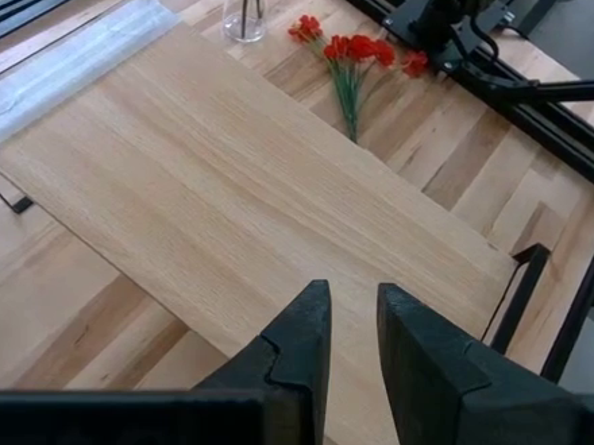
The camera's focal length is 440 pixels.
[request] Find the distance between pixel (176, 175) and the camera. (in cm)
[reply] 32.6 cm
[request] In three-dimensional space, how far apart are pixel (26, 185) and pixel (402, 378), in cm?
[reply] 30.7 cm
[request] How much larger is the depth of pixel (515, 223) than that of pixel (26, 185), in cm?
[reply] 24.1 cm
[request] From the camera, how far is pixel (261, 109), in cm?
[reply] 36.5 cm
